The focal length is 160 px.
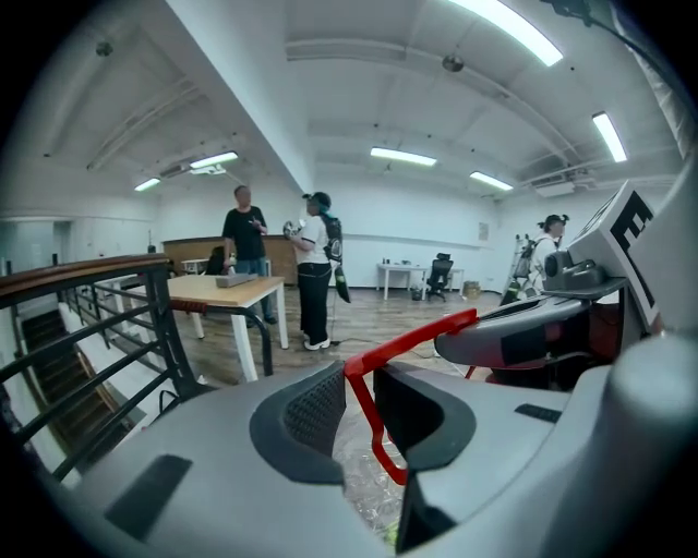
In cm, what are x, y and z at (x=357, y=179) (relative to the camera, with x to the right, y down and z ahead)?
(7.0, -259.2, 383.3)

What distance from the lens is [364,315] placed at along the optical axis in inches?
104.86

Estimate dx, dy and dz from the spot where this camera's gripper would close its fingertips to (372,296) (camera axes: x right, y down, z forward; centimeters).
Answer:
(40.2, 31.4, 362.1)

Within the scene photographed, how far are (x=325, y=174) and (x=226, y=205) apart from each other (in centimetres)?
282.5

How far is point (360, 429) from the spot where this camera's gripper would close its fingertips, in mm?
1073

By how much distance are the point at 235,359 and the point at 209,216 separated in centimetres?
448.8

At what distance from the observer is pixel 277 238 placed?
4.059 metres

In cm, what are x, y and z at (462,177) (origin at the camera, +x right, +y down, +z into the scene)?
(281.2, -270.0, 343.5)

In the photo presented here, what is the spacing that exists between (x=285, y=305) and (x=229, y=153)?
3.096m

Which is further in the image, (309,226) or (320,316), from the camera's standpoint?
(320,316)

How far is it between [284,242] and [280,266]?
0.649 m

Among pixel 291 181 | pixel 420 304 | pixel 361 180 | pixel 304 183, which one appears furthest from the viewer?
pixel 361 180

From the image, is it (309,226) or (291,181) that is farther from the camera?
(291,181)

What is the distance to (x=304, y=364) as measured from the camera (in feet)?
4.525

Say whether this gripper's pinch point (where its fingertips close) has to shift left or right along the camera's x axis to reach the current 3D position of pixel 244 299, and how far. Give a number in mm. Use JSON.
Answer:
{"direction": "left", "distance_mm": 629}

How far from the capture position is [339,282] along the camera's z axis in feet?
5.127

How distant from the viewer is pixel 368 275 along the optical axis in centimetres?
441.5

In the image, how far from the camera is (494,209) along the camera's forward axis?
13.444 feet

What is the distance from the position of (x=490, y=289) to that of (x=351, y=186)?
5387 millimetres

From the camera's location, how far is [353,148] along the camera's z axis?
9.894ft

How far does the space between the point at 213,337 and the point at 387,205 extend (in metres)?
4.394

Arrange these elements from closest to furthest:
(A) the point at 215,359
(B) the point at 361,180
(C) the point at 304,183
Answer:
(A) the point at 215,359, (C) the point at 304,183, (B) the point at 361,180

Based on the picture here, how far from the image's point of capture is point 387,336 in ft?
6.536

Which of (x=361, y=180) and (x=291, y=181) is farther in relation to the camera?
(x=361, y=180)

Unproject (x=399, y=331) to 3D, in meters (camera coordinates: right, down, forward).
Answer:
(0.601, 0.679, 2.111)

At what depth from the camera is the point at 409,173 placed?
3.719 metres

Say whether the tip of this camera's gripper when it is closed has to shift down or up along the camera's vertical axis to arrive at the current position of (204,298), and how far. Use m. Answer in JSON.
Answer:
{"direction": "down", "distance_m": 0.045}
